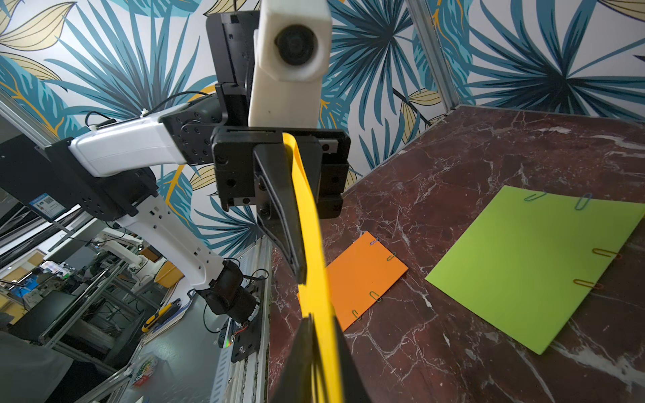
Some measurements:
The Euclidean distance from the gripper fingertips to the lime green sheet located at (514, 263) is 0.337 m.
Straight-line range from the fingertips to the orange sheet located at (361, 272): 0.372 m.
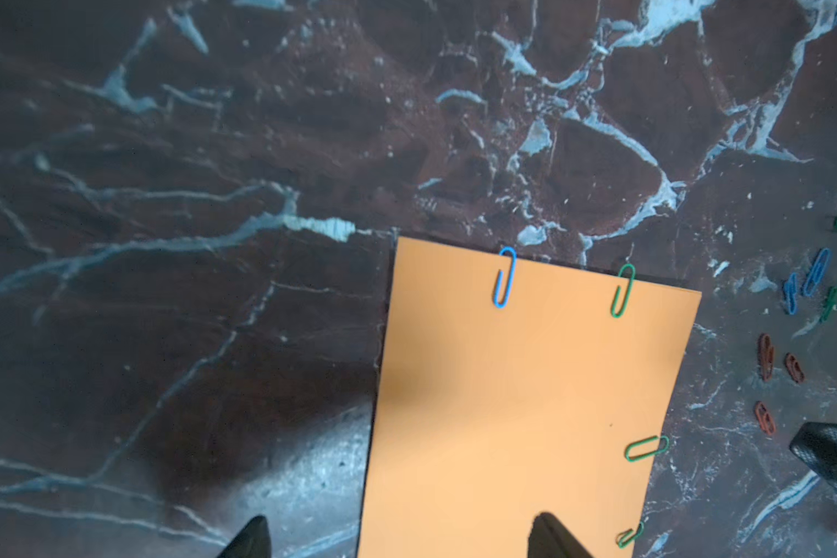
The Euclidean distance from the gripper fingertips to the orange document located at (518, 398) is 0.073 m.
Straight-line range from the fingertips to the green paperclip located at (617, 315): 0.124 m.
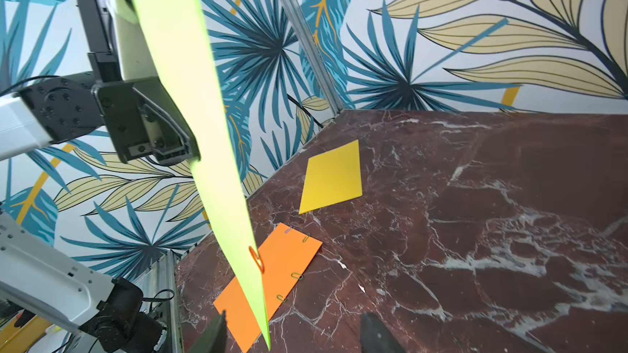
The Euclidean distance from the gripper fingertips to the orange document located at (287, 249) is 0.407 m.
